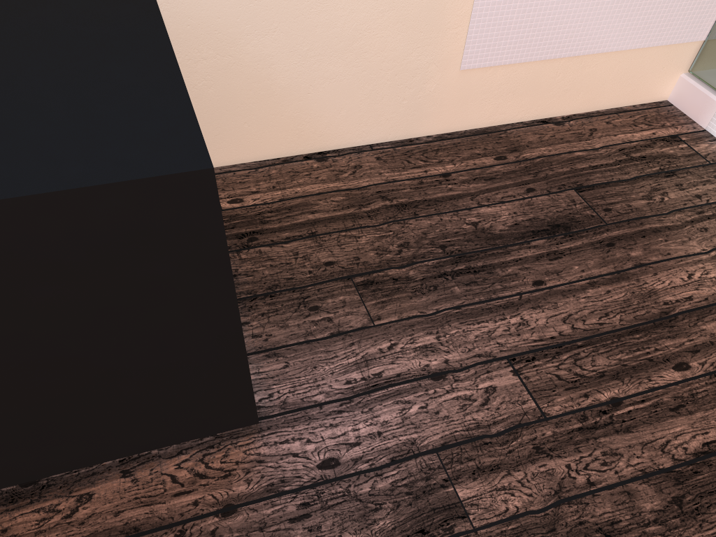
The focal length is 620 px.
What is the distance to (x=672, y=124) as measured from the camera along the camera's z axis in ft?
8.34

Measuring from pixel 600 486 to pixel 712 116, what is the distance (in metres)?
1.78

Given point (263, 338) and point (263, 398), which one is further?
point (263, 338)

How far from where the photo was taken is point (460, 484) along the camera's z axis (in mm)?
1432

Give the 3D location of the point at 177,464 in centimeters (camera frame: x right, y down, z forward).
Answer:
(-42, 40, 143)

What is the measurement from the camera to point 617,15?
2.25 meters

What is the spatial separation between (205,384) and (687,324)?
4.48 ft

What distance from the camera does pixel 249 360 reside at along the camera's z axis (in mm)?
1629

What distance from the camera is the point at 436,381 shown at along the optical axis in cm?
161

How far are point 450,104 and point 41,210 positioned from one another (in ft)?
5.87

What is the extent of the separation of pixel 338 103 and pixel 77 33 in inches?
45.1

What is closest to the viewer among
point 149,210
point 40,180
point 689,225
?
point 40,180

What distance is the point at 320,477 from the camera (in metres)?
1.43

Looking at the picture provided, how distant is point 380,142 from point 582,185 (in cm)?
76

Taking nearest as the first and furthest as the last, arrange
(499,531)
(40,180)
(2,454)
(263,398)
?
(40,180) < (2,454) < (499,531) < (263,398)

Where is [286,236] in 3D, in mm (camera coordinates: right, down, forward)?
(-227, -179, 1961)

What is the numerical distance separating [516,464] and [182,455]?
2.58ft

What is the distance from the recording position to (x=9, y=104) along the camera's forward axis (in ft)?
3.09

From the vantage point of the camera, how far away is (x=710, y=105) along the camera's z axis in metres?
2.48

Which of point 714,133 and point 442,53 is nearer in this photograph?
point 442,53

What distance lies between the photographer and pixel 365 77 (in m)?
2.11

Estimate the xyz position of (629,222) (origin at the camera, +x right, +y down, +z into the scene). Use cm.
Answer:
(92, -24, 209)

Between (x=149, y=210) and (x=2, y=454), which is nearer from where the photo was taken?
(x=149, y=210)
